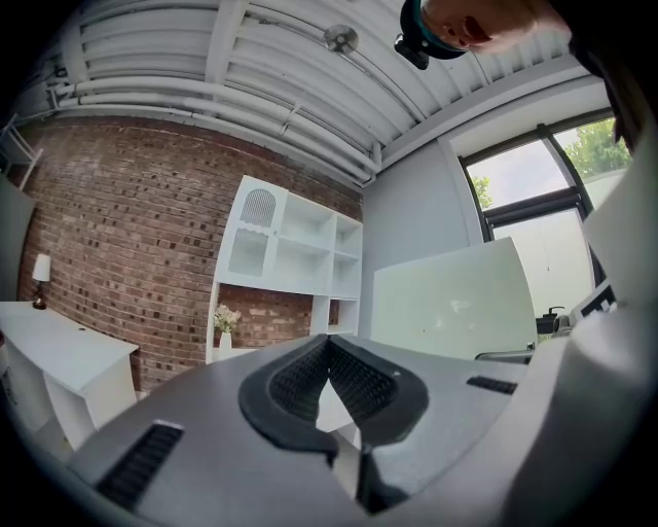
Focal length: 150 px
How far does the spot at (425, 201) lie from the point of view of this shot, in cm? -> approximately 125 cm
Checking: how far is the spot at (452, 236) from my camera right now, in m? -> approximately 1.00 m
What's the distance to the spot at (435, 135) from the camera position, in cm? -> approximately 111 cm
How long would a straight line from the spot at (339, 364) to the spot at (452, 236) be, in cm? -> approximately 134 cm
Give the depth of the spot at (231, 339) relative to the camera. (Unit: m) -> approximately 0.91 m
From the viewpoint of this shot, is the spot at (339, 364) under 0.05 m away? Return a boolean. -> false
